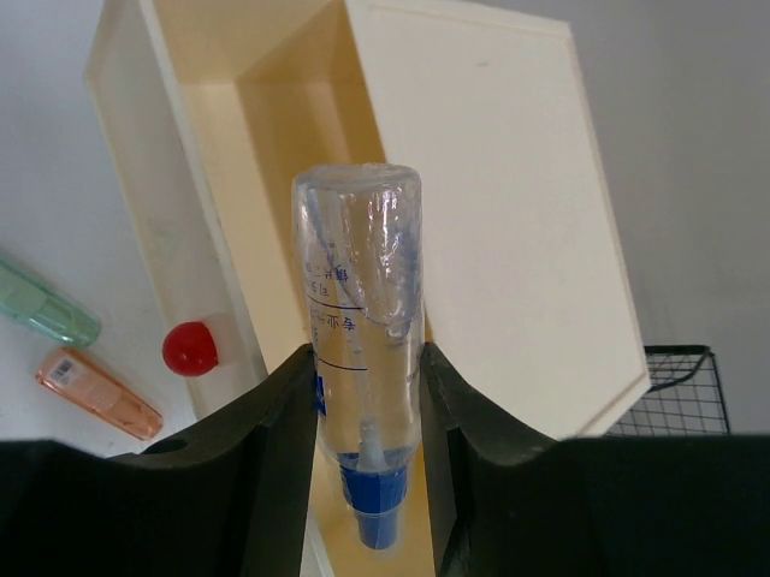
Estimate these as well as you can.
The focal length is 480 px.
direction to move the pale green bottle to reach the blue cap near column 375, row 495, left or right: right
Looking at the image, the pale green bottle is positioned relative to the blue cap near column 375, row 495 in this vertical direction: up.
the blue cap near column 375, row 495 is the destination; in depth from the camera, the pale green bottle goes closer
